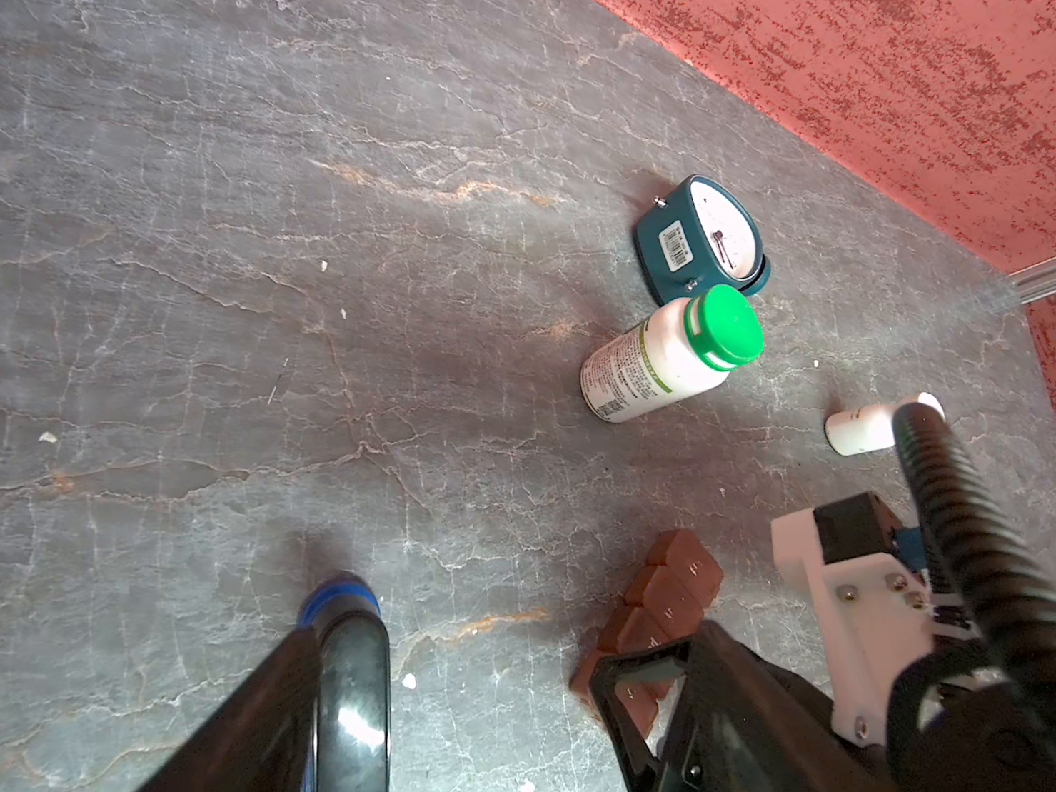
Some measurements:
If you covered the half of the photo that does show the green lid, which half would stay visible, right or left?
left
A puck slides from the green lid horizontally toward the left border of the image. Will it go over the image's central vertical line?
yes
